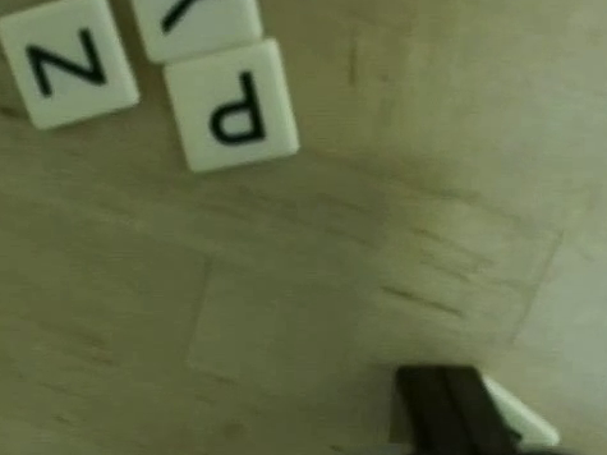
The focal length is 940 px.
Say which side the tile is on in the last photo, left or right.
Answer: Left.
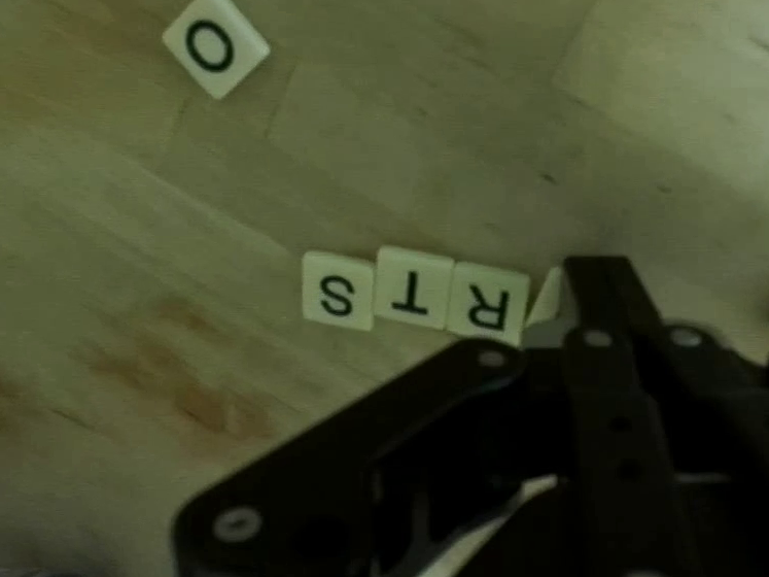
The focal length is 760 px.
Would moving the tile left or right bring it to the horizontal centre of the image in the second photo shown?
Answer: Right.
